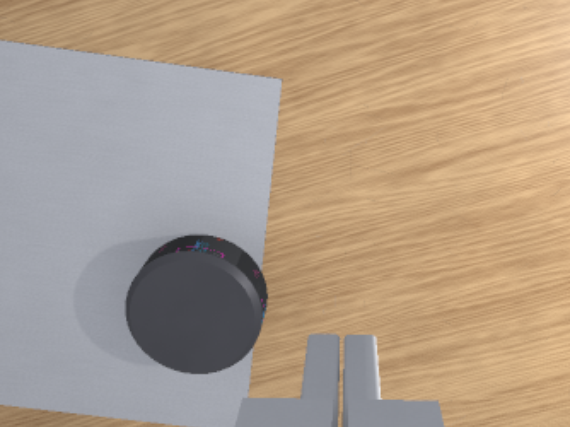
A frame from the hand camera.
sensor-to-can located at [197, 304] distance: 43.0 cm
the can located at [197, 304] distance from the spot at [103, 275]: 7.8 cm
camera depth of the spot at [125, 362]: 49.0 cm
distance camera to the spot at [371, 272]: 45.1 cm
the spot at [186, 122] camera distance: 42.6 cm
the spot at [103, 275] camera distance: 46.9 cm
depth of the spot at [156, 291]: 42.9 cm
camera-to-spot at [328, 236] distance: 44.6 cm
